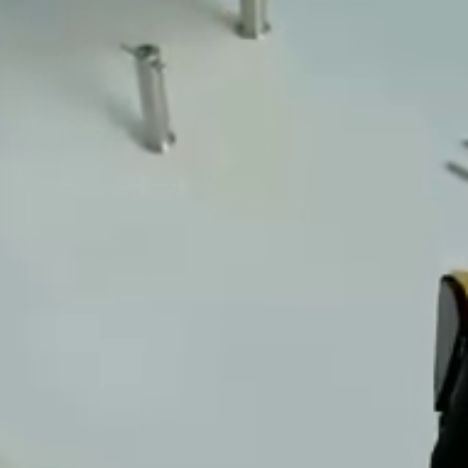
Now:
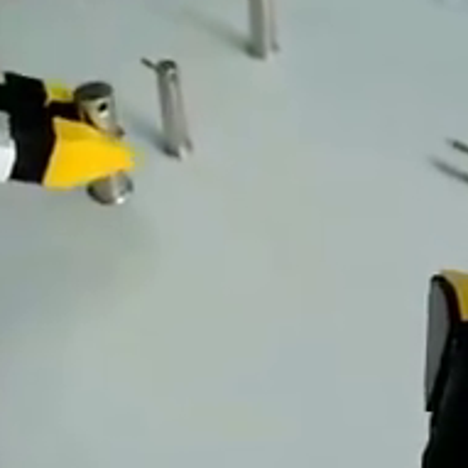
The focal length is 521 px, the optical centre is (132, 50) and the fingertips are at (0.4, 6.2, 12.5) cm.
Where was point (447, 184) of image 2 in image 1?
[458, 187]
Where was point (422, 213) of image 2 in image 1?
[428, 213]
